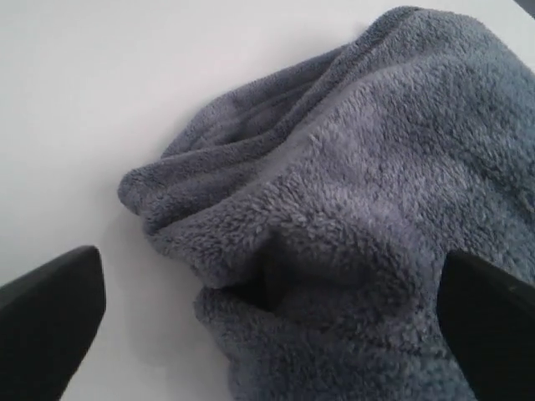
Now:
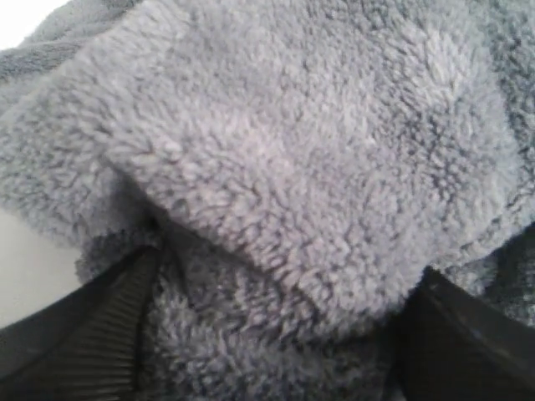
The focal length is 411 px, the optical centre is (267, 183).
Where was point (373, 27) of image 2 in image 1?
[424, 152]
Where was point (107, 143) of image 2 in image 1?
[268, 215]
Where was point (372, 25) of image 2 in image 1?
[423, 151]
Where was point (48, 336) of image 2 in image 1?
on the gripper
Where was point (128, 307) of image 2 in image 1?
on the gripper
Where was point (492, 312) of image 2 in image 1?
on the gripper
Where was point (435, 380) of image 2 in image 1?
on the gripper
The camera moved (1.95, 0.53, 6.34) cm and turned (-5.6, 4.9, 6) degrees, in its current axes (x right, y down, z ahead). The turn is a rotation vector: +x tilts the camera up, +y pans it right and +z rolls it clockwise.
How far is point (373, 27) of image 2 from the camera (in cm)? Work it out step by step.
In image 1: (424, 152)
Lens distortion: small
Without the rotation = (424, 152) rotated by (5.6, -4.9, -6) degrees = (381, 98)
Shift in y = 98 - 27 = 71 px
Pixels from centre = 98 - 183 = -85 px
Depth = (focal length · move down - pixels from centre · move ahead) / shift = (411 · 0.53 - (-85) · 6.34) / 71 = (217.83 - (-538.9)) / 71 = 756.73 / 71 = 10.7 cm
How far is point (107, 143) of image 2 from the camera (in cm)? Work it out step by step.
In image 1: (268, 215)
Lens distortion: small
Without the rotation = (268, 215) rotated by (5.6, -4.9, -6) degrees = (234, 176)
Shift in x = 234 - 107 = 127 px
Pixels from centre = 234 - 267 = -33 px
Depth = (focal length · move right - pixels from centre · move ahead) / shift = (411 · 1.95 - (-33) · 6.34) / 127 = (801.45 - (-209.22)) / 127 = 1010.67 / 127 = 8.0 cm
